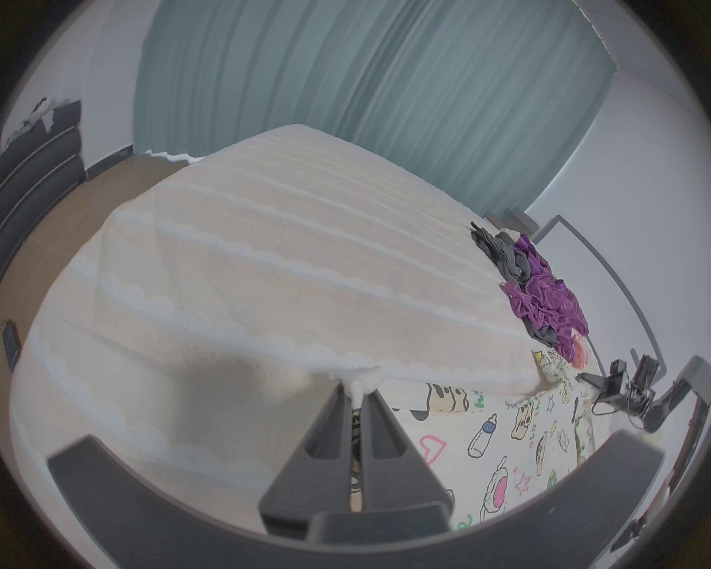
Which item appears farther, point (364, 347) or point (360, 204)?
point (360, 204)

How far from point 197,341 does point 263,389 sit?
51mm

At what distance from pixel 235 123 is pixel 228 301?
1.44 metres

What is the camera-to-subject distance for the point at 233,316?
0.385 feet

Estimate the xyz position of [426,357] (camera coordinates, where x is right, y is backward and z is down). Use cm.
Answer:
(6.5, -16.2, 6.6)

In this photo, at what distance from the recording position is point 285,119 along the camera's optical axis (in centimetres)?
89.8

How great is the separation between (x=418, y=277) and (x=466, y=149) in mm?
1383

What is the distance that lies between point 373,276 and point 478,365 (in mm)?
156

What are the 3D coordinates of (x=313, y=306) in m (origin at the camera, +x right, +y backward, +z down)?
(-0.032, -0.150, 0.017)

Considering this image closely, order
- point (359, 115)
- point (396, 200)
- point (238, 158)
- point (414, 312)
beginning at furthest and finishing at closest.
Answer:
point (359, 115)
point (396, 200)
point (238, 158)
point (414, 312)

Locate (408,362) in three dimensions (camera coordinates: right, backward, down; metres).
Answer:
(0.045, -0.151, 0.064)

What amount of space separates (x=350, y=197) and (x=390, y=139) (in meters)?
1.03

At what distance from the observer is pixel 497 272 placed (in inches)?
17.21

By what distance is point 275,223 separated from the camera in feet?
0.65

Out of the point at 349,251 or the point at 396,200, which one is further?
the point at 396,200

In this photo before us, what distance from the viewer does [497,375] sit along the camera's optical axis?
0.602ft

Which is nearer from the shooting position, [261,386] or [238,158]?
[261,386]

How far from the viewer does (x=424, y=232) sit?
36.3 centimetres

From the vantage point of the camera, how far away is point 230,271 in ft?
0.45

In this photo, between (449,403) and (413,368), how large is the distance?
0.137 ft

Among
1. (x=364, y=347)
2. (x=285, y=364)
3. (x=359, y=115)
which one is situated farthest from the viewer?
(x=359, y=115)

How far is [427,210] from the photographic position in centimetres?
49.6

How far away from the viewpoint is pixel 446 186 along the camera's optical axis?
4.108 ft
